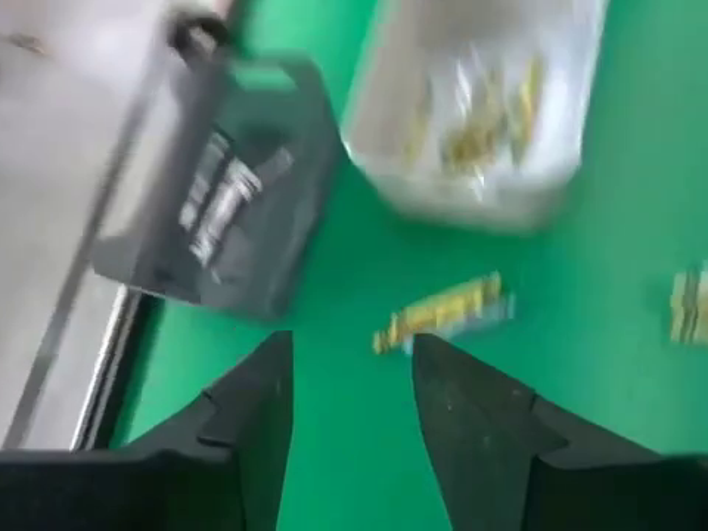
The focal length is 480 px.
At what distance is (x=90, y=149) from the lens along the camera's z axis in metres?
1.757

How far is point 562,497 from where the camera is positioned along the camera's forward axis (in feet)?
0.183

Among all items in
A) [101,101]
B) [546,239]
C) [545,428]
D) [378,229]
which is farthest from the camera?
[101,101]

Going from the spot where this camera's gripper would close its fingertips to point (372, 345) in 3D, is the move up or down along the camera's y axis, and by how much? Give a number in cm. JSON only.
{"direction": "down", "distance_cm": 3.6}

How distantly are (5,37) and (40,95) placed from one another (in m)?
0.586

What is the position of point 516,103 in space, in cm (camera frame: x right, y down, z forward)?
(11.9, -11.9, 36.3)

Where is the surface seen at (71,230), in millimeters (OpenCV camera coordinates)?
(-1020, -125, 1635)

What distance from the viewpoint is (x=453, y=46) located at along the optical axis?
39.8 cm

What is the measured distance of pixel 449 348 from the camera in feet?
0.319

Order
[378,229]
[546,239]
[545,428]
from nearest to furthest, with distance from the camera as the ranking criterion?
1. [545,428]
2. [546,239]
3. [378,229]

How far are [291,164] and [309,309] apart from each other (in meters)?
0.126

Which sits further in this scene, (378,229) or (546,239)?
(378,229)

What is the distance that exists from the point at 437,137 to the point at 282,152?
13.0 centimetres

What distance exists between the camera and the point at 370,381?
13.01 inches

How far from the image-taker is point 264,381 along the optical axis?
3.04 inches

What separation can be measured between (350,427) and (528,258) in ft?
0.539

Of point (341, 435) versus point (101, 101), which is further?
point (101, 101)

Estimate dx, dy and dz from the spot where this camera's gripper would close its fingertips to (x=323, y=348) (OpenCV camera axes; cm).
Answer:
(-2.3, 4.1, 23.8)

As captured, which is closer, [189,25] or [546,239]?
[546,239]

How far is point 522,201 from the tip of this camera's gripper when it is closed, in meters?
0.219

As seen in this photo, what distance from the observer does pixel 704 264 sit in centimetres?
29.9

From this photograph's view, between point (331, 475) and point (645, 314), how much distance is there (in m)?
0.219

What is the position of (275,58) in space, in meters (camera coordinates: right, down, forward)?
(-0.060, -0.157, 0.359)

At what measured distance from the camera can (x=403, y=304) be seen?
1.122 feet

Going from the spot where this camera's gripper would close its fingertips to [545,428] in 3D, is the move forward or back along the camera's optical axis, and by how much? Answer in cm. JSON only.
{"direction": "back", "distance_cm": 4.4}

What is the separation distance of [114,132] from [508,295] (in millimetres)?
1830

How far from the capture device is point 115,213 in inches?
63.06
